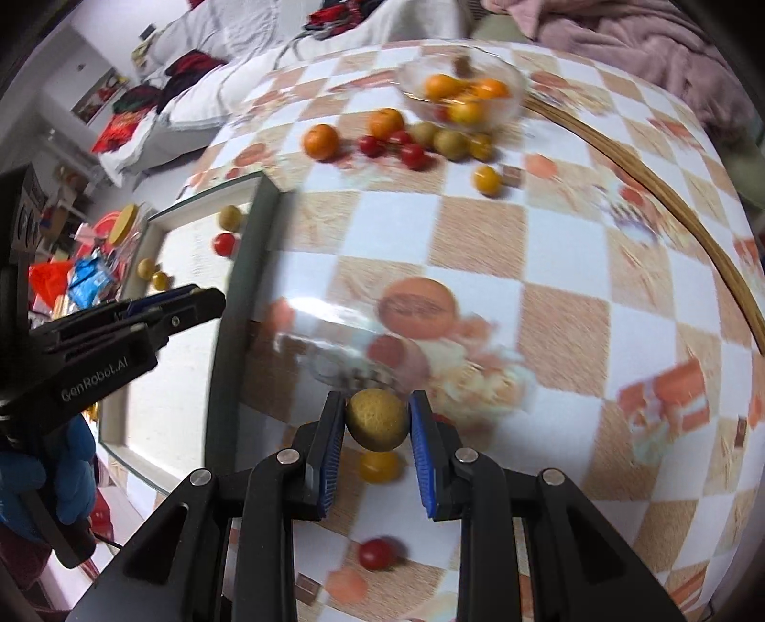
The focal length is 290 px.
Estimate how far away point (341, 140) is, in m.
0.260
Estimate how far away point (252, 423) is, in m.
0.199
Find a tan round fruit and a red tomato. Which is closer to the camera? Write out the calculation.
Tan round fruit: at (376, 415), depth ≈ 10.8 cm
Red tomato: at (412, 154), depth ≈ 20.7 cm
Comparison: 10.8 < 20.7
Closer: tan round fruit
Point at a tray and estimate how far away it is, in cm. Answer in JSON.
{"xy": [168, 424], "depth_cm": 21.8}
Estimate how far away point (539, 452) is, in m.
0.141
